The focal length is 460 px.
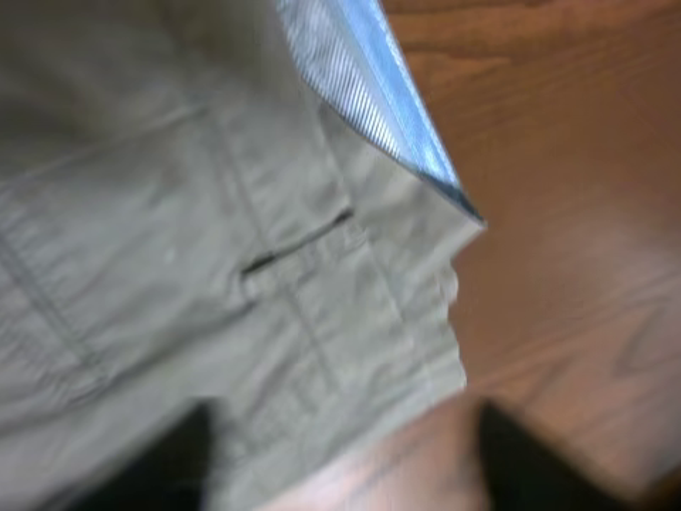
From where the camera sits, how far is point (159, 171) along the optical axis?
0.168 m

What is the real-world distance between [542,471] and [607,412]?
12.05 inches

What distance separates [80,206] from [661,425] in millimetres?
413

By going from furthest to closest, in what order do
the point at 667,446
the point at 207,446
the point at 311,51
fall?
the point at 667,446 → the point at 311,51 → the point at 207,446

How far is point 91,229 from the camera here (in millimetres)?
165

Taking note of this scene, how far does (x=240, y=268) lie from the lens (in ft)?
0.621

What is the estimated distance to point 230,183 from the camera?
0.179m

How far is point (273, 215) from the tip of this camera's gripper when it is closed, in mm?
109

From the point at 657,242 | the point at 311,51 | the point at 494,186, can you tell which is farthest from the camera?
the point at 657,242

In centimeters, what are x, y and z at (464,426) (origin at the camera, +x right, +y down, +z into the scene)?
(7.2, 9.9, 26.4)

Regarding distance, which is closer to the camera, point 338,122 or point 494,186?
point 338,122

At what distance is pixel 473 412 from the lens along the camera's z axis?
10.40 inches

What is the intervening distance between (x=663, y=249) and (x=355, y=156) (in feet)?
0.762

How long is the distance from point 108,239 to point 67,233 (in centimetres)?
1.3

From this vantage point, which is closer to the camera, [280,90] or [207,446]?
[207,446]

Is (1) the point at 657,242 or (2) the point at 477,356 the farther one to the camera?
(1) the point at 657,242

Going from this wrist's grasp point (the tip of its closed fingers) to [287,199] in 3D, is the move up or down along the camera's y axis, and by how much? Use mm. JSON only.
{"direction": "up", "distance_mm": 57}

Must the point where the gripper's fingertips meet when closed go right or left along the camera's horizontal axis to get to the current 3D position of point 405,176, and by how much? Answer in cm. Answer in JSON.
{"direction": "right", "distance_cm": 2.5}

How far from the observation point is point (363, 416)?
0.234 m

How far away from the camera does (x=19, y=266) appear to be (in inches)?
6.27

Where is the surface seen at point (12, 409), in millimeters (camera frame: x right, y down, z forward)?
(-122, 57, 171)

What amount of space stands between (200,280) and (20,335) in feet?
0.213

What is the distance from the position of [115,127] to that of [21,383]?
3.96 inches

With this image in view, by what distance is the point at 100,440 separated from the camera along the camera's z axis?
0.611ft

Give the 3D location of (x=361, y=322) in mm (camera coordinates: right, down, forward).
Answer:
(10, 32, 217)

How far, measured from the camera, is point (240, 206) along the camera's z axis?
0.182 meters

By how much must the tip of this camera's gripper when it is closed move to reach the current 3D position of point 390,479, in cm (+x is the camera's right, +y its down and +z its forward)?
(2.8, 9.0, 15.8)
